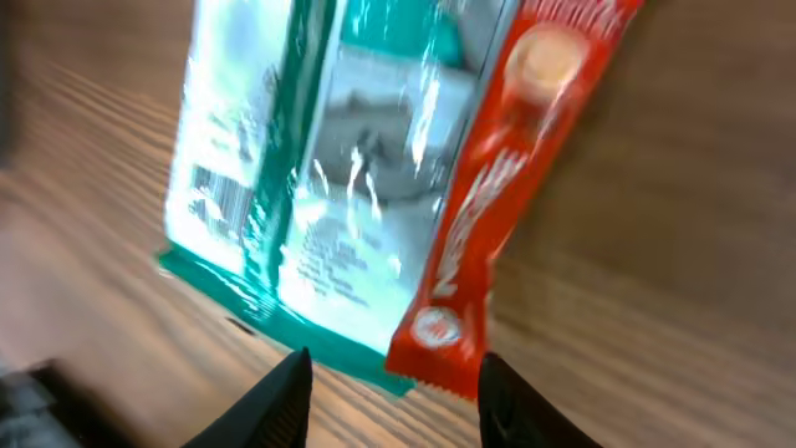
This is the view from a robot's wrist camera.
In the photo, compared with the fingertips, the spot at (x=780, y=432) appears lower.
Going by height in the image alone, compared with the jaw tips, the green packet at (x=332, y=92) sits higher.
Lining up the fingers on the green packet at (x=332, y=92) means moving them 0.022m to the left and 0.054m up.
